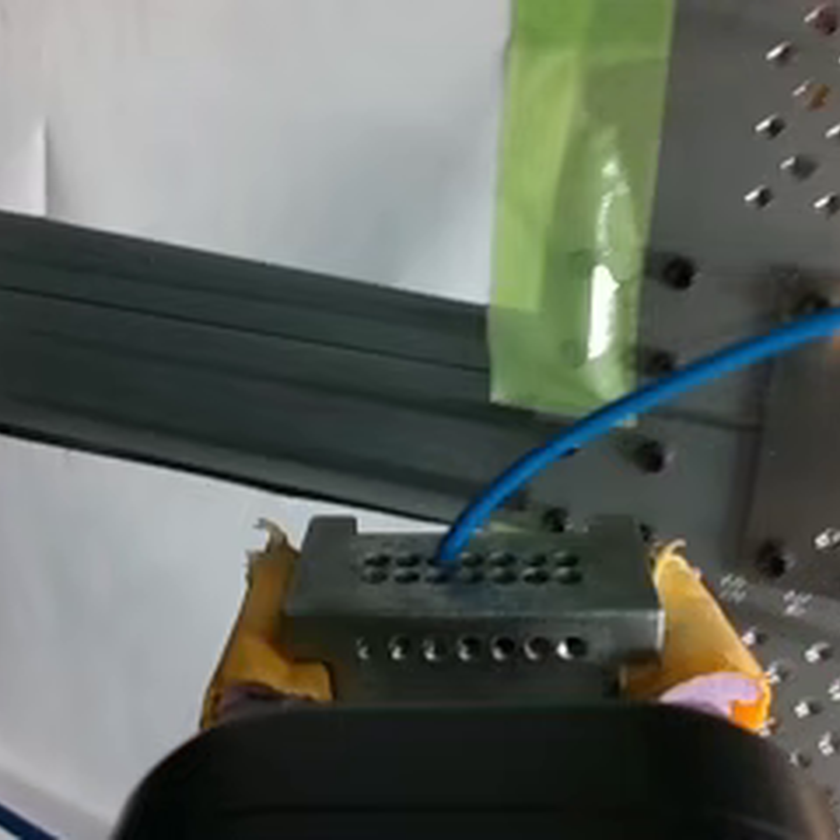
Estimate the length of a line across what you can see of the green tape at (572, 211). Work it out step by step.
Actual span ≈ 4.9 cm
Opposite edges: (496, 196), (649, 211)
Apparent span = √((649 - 496)² + (211 - 196)²) = 154 px
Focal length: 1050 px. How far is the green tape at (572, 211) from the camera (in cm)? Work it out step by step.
Depth = focal length · actual span / apparent span = 1050 · 4.9 / 154 = 33.4 cm
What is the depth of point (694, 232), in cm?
32.3
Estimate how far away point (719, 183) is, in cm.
31.7
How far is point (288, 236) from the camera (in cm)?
37.2
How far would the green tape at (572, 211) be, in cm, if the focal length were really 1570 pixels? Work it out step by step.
Depth = focal length · actual span / apparent span = 1570 · 4.9 / 154 = 50.0 cm
